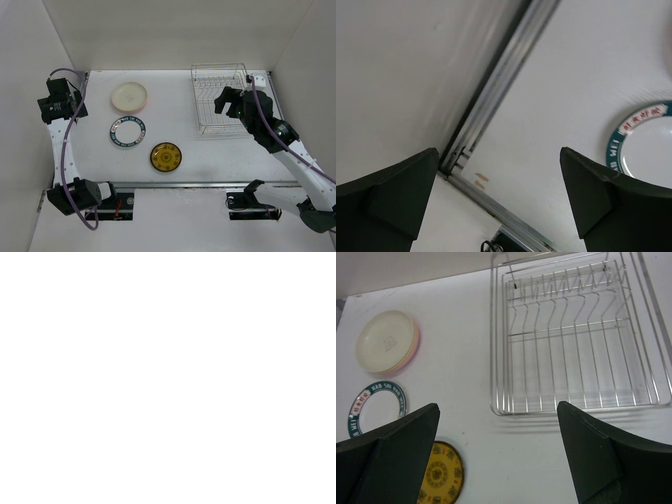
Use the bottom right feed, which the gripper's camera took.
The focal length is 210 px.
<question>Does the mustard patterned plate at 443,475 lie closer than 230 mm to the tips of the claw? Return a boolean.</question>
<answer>False</answer>
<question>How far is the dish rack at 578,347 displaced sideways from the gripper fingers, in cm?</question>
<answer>Best guess: 17.7 cm to the right.</answer>
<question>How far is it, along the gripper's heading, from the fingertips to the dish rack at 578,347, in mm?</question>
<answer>285 mm more.</answer>
